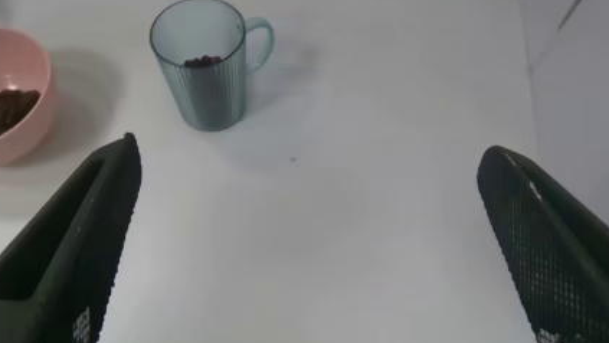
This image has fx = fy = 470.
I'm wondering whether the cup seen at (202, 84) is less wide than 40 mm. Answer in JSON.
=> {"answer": false}
